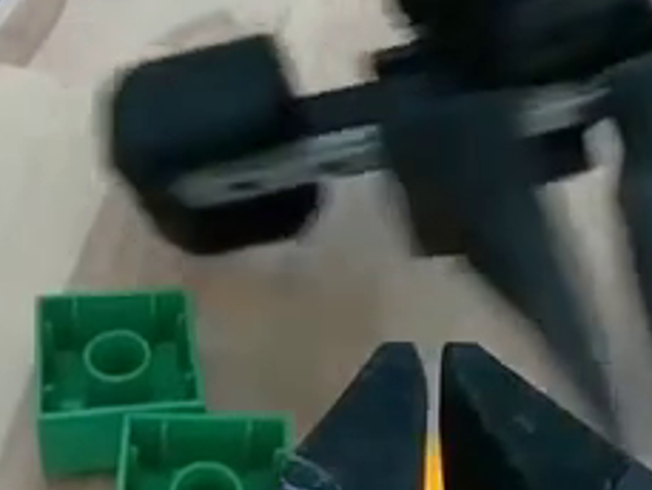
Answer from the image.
Prompt: what depth is the point at (149, 112) at
Response: About 0.183 metres

Prompt: Tell me the distance from the viewpoint to the point at (348, 442).
Response: About 0.078 metres

Prompt: Which one is deeper in the image, the point at (29, 7) or the point at (462, 480)?
Response: The point at (29, 7)

Prompt: quick q: the point at (516, 249) farther from cam than the point at (12, 386)? Return a boolean.
Response: False

Prompt: Tell me the distance between the point at (149, 112) and the point at (516, 249).
Response: About 0.076 metres

Prompt: the depth at the point at (149, 448)?
Response: About 0.177 metres

Prompt: Judging from the image, how far is the point at (29, 7) from the point at (462, 480)?
Response: About 0.276 metres

